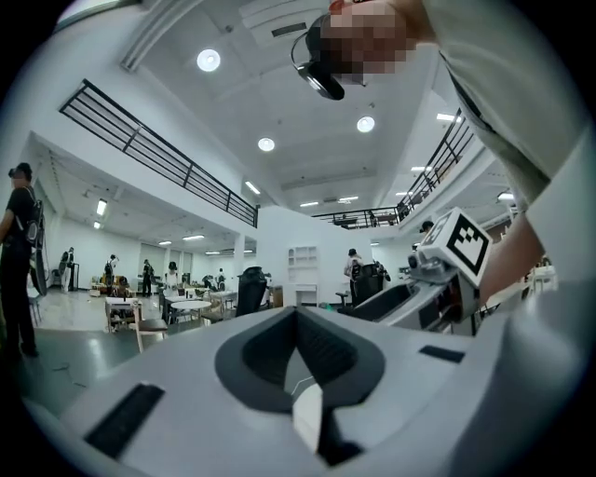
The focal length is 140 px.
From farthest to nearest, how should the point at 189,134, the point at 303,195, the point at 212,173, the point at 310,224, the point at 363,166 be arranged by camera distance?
the point at 303,195
the point at 363,166
the point at 310,224
the point at 212,173
the point at 189,134

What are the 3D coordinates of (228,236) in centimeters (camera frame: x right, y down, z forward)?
(-253.5, -7.1, 494.9)

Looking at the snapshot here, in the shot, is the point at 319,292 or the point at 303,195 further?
the point at 303,195

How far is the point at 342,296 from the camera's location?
191.9cm

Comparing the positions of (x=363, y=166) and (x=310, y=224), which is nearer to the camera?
(x=310, y=224)

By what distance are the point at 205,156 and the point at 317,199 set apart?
699.4 cm

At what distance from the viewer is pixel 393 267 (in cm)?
570.3

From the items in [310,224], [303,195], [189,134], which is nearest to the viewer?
[189,134]

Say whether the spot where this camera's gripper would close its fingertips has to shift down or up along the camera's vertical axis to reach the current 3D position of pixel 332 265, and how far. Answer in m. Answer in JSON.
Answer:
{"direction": "down", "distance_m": 0.797}

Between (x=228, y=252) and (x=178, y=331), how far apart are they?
6076 millimetres

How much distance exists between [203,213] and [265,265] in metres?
2.53

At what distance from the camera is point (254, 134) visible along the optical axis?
4430mm

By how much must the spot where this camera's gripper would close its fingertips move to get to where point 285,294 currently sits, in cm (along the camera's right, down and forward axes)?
(-32.0, 157.7, 372.7)

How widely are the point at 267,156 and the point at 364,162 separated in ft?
14.81

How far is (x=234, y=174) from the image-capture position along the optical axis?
4.54 metres

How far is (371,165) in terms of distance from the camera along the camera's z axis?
5.97 meters

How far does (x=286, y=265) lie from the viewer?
4.43 metres

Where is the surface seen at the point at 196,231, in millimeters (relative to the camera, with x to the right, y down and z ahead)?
(-3527, -231, 4319)

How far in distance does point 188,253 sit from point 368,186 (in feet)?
35.98

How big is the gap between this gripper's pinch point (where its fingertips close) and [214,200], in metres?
4.42

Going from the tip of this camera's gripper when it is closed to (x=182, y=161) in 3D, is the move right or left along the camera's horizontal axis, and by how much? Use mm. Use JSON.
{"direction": "left", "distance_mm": 2686}

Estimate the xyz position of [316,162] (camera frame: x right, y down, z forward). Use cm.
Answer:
(91.8, -350.3, 599.4)

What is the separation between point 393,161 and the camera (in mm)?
4583

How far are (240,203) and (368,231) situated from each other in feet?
16.79

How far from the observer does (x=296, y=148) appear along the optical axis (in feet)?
17.18

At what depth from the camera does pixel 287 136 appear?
464.9 cm
